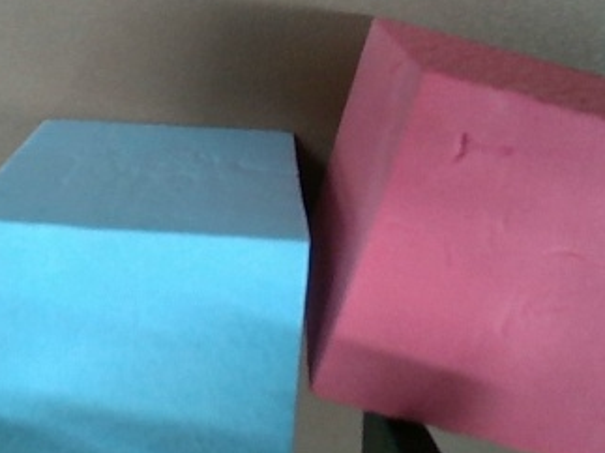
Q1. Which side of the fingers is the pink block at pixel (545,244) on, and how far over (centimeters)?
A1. right 6.6 cm

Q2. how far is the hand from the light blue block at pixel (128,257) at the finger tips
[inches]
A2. 2.5 in

